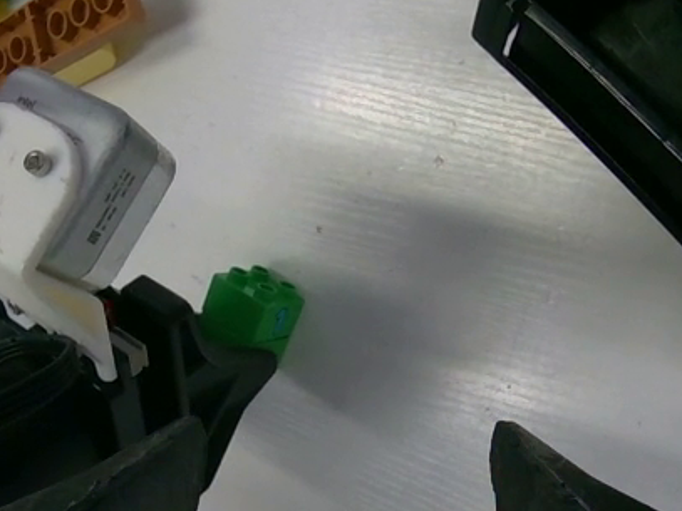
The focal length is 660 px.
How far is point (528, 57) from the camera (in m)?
0.209
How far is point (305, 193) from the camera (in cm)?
29.3
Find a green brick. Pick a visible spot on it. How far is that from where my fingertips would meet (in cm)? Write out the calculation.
Where the fingertips would meet: at (344, 435), depth ≈ 14.9 cm
Green brick: at (252, 307), depth ≈ 27.8 cm
Forward = object depth - fingertip depth = 27.8 - 14.9 = 12.9 cm
Right of the fingertips ≈ -4.4 cm
Down from the fingertips ≈ -3.8 cm
Distance = sqrt(forward^2 + right^2 + down^2) = sqrt(12.9^2 + (-4.4)^2 + (-3.8)^2) = 14.1 cm
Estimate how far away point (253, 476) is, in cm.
33.6
